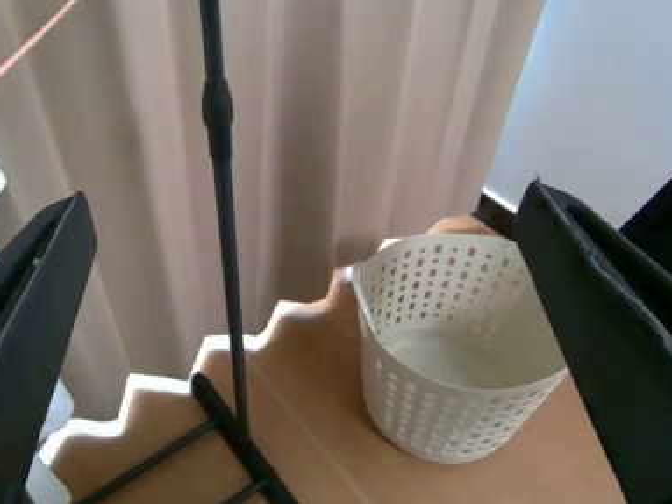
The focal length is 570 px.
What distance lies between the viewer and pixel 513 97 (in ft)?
4.806

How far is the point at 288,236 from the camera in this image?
1273 millimetres

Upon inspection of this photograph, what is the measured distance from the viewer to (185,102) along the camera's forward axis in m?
0.905

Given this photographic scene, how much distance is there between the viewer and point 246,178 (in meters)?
1.029

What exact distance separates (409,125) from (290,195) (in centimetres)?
33.1

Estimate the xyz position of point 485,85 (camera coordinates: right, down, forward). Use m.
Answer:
(0.347, -0.398, 1.407)

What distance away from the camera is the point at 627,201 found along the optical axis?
4.615ft

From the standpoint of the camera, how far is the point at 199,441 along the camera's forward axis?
47.25 inches

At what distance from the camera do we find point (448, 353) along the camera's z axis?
138.9 centimetres

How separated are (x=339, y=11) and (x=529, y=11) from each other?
581mm

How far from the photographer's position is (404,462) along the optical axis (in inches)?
47.77

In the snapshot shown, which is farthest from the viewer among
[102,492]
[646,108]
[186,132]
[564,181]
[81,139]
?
[564,181]

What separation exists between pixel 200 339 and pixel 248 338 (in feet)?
0.444

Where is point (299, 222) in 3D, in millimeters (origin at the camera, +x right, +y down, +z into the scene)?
(-85, -65, 1248)

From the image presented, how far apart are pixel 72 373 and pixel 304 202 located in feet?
1.853

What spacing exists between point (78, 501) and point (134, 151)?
28.10 inches

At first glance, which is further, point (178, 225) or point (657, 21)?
point (657, 21)

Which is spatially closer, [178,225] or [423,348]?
[178,225]

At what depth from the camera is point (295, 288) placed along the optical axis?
1.412m

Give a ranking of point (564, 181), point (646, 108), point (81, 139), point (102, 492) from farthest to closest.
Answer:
point (564, 181)
point (646, 108)
point (102, 492)
point (81, 139)

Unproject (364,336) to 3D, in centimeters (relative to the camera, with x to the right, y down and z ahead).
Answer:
(4.5, 14.9, 104.5)

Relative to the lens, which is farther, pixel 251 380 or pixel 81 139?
pixel 251 380

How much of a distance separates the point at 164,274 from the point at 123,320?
16.5 centimetres
